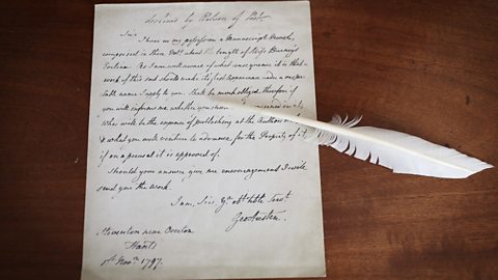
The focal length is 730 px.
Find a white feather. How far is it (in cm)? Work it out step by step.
Position in the image: (384, 145)
Edge pixels: (218, 102), (492, 166)
Span in pixels = sqrt((492 - 218)^2 + (166 - 102)^2) = 281 px
Real span ≈ 24.0 cm
Depth = focal length * real span / span in pixels = 730 * 24.0 / 281 = 62.3 cm
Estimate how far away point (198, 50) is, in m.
0.663
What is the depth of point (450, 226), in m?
0.619
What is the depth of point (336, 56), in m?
0.657
